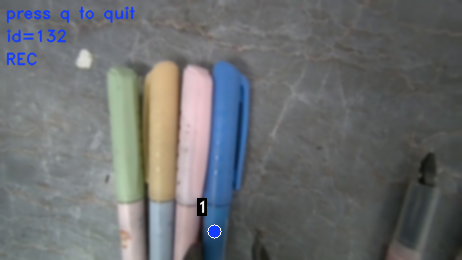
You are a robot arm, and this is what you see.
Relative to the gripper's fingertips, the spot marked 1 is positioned 0 centimetres to the left, 1 centimetre up and 0 centimetres forward.
